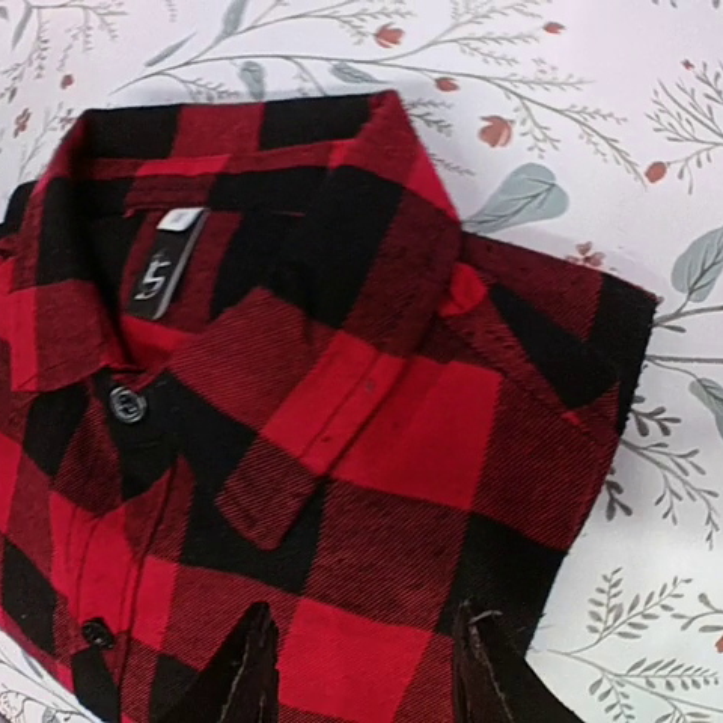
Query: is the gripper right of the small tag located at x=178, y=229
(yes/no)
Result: yes
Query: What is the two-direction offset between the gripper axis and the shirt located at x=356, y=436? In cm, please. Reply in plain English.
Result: 0.1cm left and 1.5cm up.
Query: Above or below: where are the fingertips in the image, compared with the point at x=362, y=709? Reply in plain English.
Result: In the image, the fingertips are above the point at x=362, y=709.
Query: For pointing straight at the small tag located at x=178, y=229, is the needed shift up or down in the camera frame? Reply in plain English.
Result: Head up to aim at the small tag located at x=178, y=229.
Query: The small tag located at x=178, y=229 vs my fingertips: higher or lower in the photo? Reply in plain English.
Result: The small tag located at x=178, y=229 is higher in the photo.
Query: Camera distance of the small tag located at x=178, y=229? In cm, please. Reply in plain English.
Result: The small tag located at x=178, y=229 sits about 14.8cm away.
